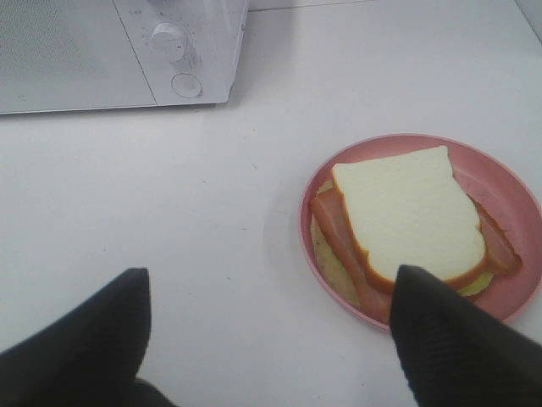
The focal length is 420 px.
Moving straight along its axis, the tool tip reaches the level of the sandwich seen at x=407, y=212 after 0.230 m.
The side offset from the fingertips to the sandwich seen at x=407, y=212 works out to 0.122 m right.
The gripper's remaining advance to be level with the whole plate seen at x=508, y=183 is 0.262 m.
